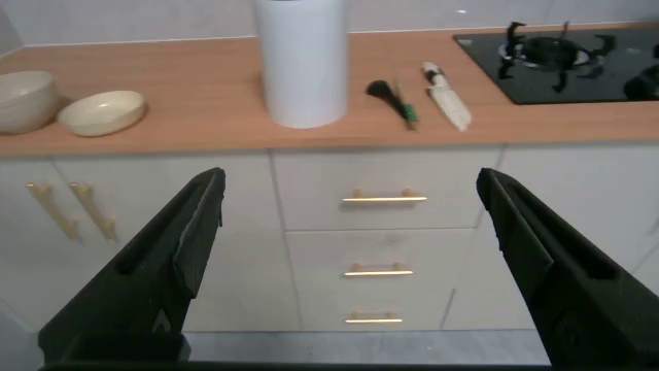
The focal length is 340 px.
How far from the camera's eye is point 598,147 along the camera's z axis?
0.543 m

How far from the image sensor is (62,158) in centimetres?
55.7

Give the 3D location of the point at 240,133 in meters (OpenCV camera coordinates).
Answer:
(-0.141, -0.081, 0.531)

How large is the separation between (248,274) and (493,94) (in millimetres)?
632

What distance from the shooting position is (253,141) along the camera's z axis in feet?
1.697

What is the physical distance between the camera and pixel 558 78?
65.3 cm

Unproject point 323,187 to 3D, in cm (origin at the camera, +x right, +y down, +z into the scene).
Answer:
(-1.0, 0.4, 59.1)

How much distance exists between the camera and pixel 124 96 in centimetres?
61.0

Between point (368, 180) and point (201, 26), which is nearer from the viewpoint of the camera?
point (368, 180)

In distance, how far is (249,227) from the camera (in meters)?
0.662

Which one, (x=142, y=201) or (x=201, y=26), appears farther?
(x=201, y=26)

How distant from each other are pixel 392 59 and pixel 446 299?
23.41 inches

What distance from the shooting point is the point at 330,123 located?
0.536m

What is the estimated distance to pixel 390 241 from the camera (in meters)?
0.691

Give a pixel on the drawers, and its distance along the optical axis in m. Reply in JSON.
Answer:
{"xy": [376, 236], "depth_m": 0.680}

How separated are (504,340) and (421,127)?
0.781 meters

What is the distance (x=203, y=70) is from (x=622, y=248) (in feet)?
3.261
